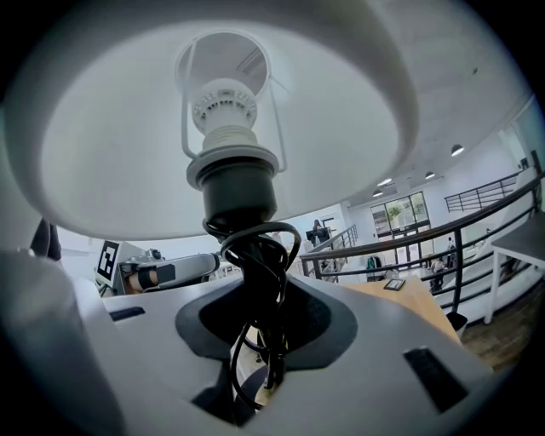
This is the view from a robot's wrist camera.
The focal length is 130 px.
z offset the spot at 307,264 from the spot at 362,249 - 0.42 meters
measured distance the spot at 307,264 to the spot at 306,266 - 0.04 meters
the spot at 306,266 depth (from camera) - 1.42 meters
